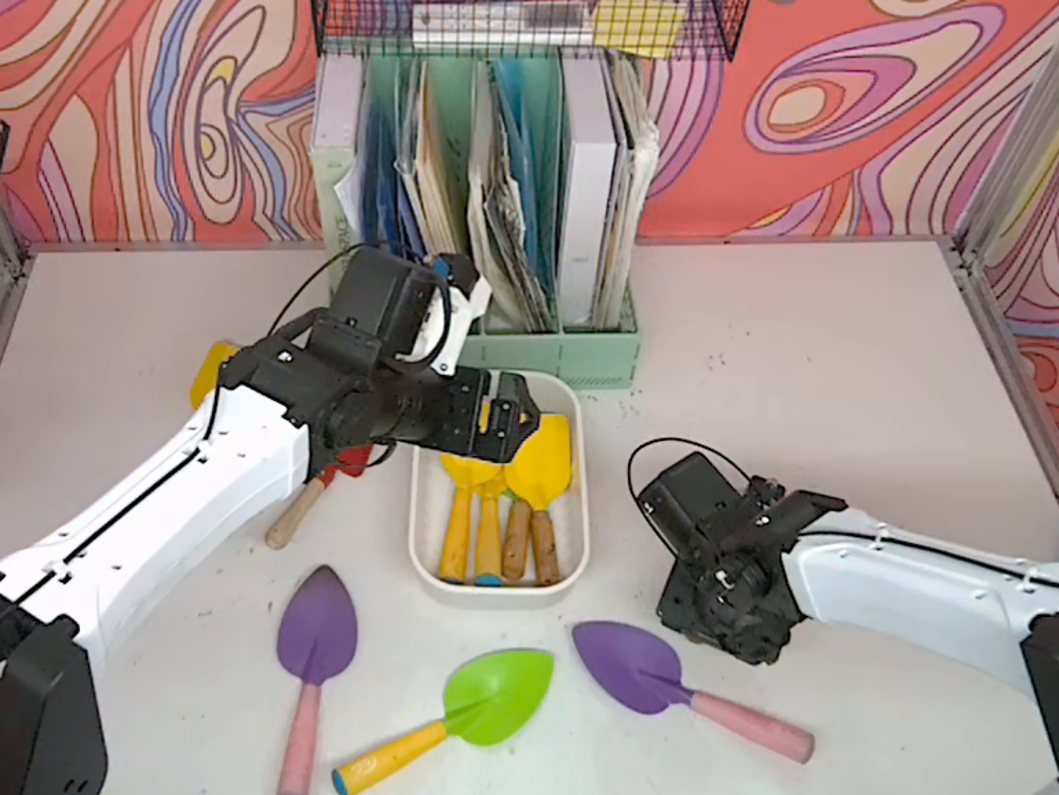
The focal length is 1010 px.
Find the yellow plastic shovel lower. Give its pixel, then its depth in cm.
(455, 539), 96.0 cm
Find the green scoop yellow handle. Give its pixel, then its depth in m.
(489, 700), 0.880 m
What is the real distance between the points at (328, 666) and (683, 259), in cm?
63.2
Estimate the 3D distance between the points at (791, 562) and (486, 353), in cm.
45.8
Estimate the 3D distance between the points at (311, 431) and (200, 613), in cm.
43.2
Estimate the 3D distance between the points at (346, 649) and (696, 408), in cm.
44.6
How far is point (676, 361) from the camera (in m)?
1.115
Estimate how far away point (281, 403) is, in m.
0.580
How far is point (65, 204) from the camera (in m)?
1.217
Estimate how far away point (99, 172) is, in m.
1.185
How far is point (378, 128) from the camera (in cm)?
101.9
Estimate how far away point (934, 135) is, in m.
1.157
